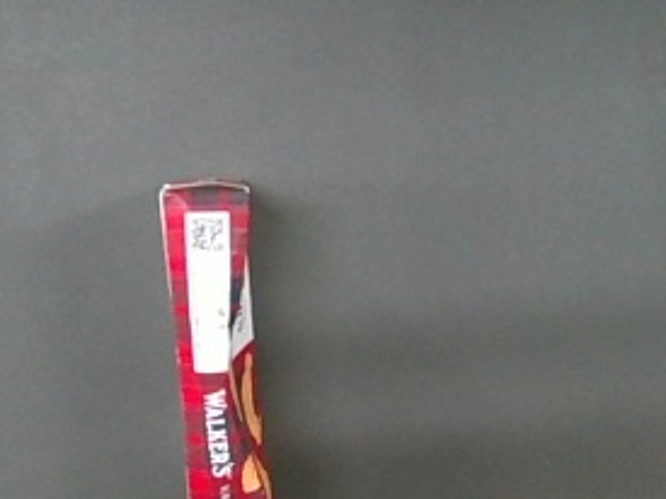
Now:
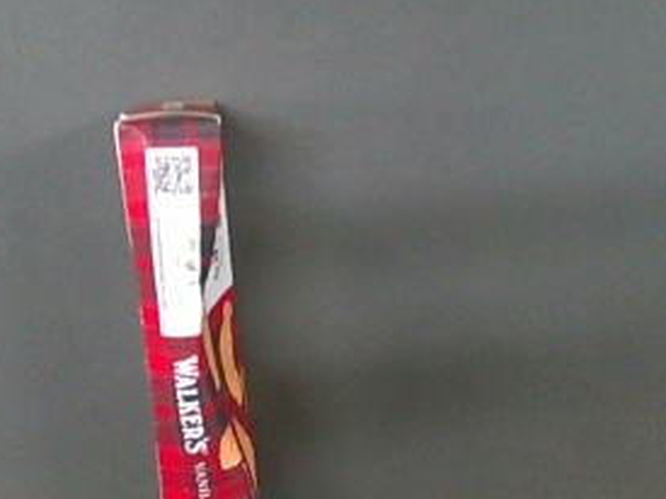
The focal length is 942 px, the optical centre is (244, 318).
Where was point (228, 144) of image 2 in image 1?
[254, 215]
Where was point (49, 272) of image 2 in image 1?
[92, 325]
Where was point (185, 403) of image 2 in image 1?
[213, 431]
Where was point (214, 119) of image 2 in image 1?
[243, 190]
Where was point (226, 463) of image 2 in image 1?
[248, 487]
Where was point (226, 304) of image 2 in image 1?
[248, 355]
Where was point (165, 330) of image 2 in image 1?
[198, 367]
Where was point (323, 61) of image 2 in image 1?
[335, 146]
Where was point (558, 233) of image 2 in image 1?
[541, 298]
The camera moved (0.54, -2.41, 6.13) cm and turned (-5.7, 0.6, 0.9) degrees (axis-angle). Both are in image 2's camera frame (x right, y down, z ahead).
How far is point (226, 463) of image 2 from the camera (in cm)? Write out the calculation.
Same point in image 1: (248, 487)
Lens distortion: small
Corrected for the turn = (248, 487) rotated by (5.7, -0.6, -0.9) degrees = (240, 392)
Parallax in y = 392 − 463 = -71 px
Pixels from centre = 392 − 318 = 74 px
Depth = (focal length × move down − pixels from centre × move ahead) / parallax = (942 × (-2.41) − 74 × 6.13) / (-71) = (-2270.22 − 453.62) / (-71) = -2723.84 / (-71) = 38.4 cm
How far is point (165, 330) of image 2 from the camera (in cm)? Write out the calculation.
Same point in image 1: (198, 367)
Lens distortion: small
Corrected for the turn = (198, 367) rotated by (5.7, -0.6, -0.9) degrees = (188, 274)
Parallax in y = 274 − 330 = -56 px
Pixels from centre = 274 − 318 = -44 px
Depth = (focal length × move down − pixels from centre × move ahead) / parallax = (942 × (-2.41) − (-44) × 6.13) / (-56) = (-2270.22 − (-269.72)) / (-56) = -2000.5 / (-56) = 35.7 cm
